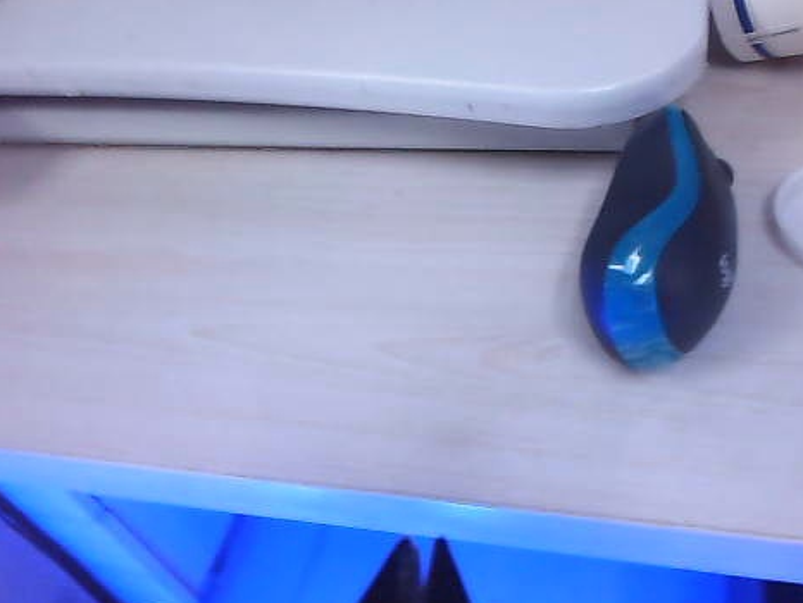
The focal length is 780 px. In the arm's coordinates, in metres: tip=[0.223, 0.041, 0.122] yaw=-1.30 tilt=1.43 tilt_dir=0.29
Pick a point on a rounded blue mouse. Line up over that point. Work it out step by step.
Rounded blue mouse: pixel (660, 243)
Spot straight below the gripper: below the picture
Error right in the picture ~ 0.045 m
Error up in the picture ~ 0.129 m
Picture right, in the arm's axes = (cos(yaw), sin(yaw)) = (cos(-1.30), sin(-1.30)) = (0.267, -0.964)
Picture up, in the arm's axes = (-sin(yaw), cos(yaw)) = (0.964, 0.267)
Move = error right * picture right + error up * picture up = 0.045 * (0.267, -0.964) + 0.129 * (0.964, 0.267) = (0.136, -0.009) m
New position = tip + move = (0.223, 0.041) + (0.136, -0.009) = (0.359, 0.032) m
Distance to move = sqrt(0.136**2 + (-0.009)**2) = 0.136 m
Lined up before moving (within 0.02 m)? 0.136 >= 0.02, so no
